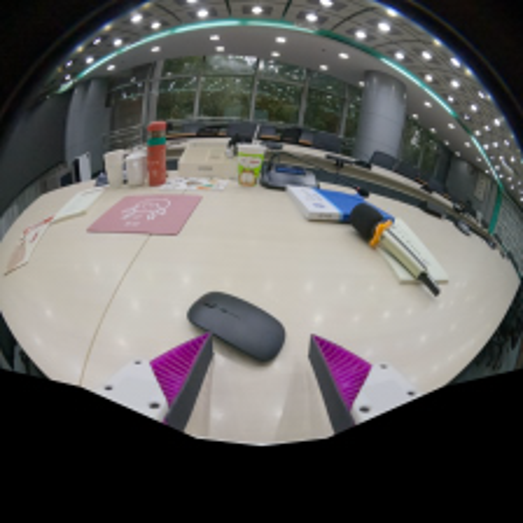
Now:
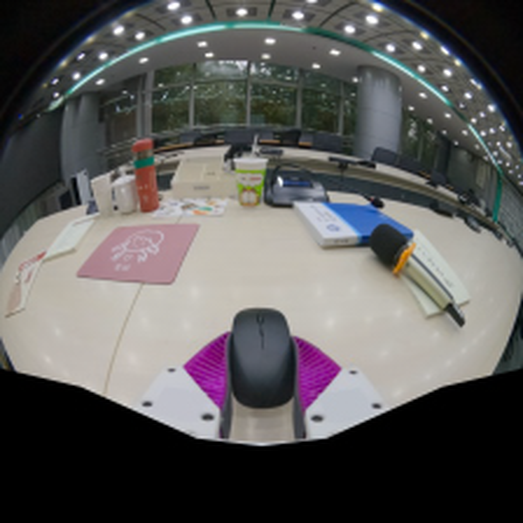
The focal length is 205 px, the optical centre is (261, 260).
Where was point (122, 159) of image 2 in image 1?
[124, 145]
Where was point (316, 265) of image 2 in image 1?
[301, 231]
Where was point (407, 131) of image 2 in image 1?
[410, 139]
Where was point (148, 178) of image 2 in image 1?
[159, 155]
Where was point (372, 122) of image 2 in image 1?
[373, 126]
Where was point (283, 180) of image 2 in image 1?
[279, 167]
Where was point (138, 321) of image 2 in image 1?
[145, 260]
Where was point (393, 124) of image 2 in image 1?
[394, 130]
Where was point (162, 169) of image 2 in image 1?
[165, 154]
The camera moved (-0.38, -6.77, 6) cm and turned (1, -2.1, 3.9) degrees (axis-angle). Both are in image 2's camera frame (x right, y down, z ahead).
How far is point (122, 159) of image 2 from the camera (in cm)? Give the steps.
Same point in image 1: (124, 145)
Lens distortion: too large to triangulate
Depth by eye: about 375.9 cm
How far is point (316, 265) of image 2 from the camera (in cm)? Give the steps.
Same point in image 1: (301, 231)
Lens distortion: small
Without the rotation = (301, 231) rotated by (-1, 2.1, -3.9) degrees = (307, 232)
Shift in y = 232 - 265 = -33 px
Pixels from centre = 232 - 260 = -28 px
Depth = (focal length * move down - pixels from centre * move ahead) / shift = (205 * (-6.77) - (-28) * 6) / (-33) = (-1387.85 - (-168)) / (-33) = -1219.85 / (-33) = 37.0 cm
